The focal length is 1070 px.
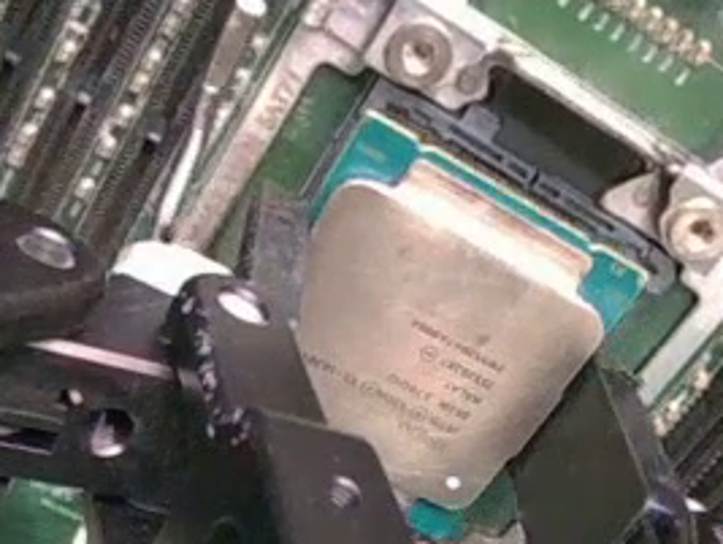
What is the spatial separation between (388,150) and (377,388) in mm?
33

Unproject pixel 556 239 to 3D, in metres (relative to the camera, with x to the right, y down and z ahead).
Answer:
(0.027, -0.004, 0.152)

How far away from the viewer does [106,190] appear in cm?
15.3

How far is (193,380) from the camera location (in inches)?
3.97

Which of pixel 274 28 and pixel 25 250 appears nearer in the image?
pixel 25 250

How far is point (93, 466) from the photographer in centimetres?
10.4

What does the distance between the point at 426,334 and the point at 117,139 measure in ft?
0.17

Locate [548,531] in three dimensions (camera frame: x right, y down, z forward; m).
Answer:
(0.024, 0.034, 0.137)

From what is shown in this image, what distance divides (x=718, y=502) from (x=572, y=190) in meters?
0.06

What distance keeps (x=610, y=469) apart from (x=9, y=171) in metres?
0.09

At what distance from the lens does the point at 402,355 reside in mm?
148

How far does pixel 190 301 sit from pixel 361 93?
52 mm

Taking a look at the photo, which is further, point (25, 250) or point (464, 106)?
point (464, 106)

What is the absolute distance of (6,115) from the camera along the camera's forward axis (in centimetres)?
14.8

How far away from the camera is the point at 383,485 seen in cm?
8.9

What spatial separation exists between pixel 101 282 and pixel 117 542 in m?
0.03

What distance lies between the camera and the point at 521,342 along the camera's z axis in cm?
14.7

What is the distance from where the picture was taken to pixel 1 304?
94mm

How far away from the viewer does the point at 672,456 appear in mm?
172

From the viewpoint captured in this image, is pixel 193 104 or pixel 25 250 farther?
pixel 193 104

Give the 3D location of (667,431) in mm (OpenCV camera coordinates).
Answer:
(49, 26, 171)
